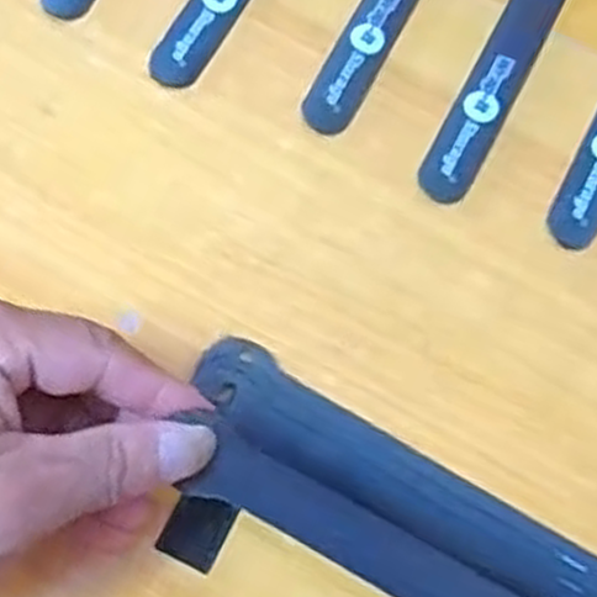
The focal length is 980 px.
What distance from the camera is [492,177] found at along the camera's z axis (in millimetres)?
364

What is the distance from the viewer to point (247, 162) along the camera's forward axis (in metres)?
0.359

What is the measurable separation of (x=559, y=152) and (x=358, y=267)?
0.293ft

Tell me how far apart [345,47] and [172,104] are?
0.231ft

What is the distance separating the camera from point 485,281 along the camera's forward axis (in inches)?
13.89

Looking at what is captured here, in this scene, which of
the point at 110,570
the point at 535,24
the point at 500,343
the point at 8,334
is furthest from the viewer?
the point at 535,24

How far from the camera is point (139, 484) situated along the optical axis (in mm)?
271

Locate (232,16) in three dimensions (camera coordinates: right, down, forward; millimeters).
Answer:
(-25, -109, 374)

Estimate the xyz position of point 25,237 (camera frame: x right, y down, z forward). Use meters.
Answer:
(-0.096, -0.022, 0.341)

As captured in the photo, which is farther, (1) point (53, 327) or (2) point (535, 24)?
(2) point (535, 24)

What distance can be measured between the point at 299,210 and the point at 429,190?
0.159 ft

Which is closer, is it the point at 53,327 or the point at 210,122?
the point at 53,327

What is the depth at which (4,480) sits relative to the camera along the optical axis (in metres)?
0.242

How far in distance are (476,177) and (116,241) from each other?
134 millimetres

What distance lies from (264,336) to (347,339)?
1.14 inches

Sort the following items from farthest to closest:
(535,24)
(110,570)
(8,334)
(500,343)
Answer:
(535,24), (500,343), (110,570), (8,334)

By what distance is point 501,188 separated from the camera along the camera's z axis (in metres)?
0.363

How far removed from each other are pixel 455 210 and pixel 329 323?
6.5 centimetres

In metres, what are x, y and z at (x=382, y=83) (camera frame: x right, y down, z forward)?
(0.032, -0.082, 0.371)

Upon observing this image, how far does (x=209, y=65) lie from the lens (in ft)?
1.202

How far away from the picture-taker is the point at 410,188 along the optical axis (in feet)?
1.184

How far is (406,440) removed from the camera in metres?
0.334
